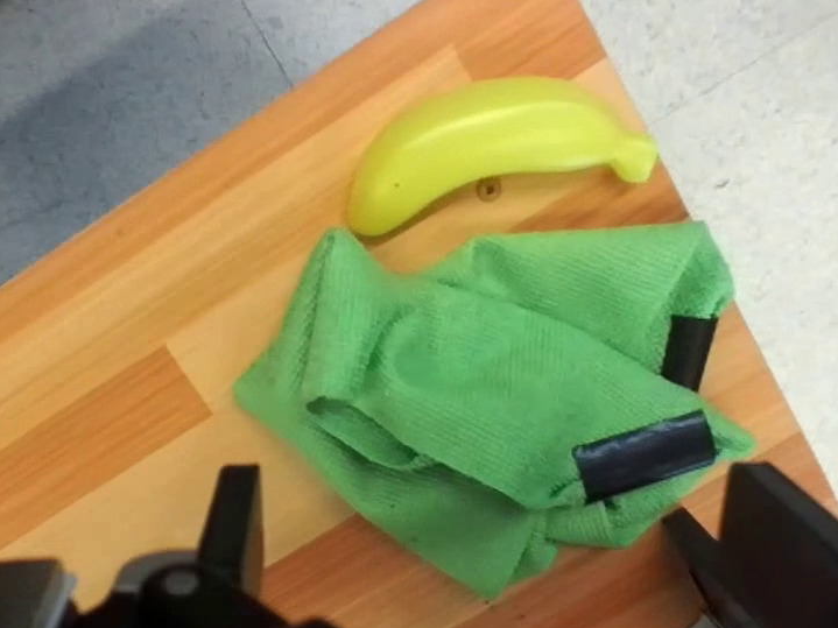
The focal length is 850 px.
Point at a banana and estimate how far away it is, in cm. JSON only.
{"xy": [499, 134], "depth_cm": 28.1}
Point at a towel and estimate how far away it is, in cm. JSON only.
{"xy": [471, 382], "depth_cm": 27.8}
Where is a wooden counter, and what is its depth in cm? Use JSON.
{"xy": [74, 411], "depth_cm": 31.6}
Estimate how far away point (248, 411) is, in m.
0.308
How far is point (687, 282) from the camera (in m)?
0.288
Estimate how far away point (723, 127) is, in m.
0.890
